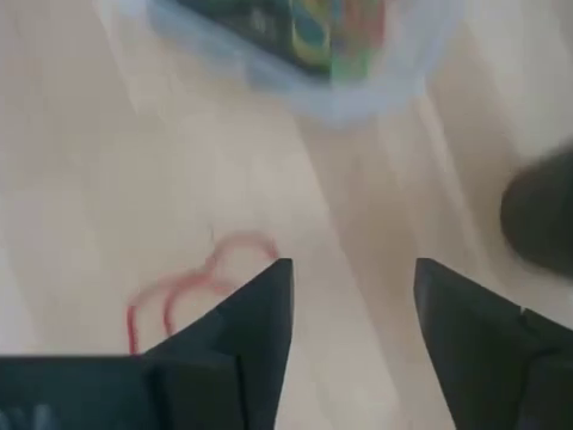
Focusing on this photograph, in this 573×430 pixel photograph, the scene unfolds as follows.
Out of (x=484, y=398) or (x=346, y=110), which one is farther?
(x=346, y=110)

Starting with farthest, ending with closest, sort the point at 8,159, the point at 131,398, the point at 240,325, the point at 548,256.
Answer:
1. the point at 8,159
2. the point at 548,256
3. the point at 240,325
4. the point at 131,398

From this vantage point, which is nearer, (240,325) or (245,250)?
(240,325)

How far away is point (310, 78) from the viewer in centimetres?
24.8

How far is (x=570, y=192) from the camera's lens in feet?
0.584

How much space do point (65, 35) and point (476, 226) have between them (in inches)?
11.31

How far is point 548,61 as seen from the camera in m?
0.264

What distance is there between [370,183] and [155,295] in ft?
0.495

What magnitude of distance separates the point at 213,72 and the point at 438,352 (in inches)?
8.42

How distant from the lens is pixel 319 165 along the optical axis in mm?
248

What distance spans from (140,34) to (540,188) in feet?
0.829

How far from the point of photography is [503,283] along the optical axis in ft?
0.841

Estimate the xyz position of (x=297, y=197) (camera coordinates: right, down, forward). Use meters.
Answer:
(0.008, -0.011, 0.246)

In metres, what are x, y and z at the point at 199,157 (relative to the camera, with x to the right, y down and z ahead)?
(-0.053, -0.036, 0.242)

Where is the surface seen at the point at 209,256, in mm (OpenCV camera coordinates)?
(-47, 25, 241)

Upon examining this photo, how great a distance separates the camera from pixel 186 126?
0.242 m

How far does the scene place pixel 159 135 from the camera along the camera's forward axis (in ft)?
0.788

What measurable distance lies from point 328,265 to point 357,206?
4.3cm

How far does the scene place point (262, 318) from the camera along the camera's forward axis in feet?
0.268

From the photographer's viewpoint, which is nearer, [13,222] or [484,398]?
[484,398]

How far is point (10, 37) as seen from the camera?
23.5 cm

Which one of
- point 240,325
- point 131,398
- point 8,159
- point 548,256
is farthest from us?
point 8,159

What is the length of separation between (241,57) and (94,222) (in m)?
0.135
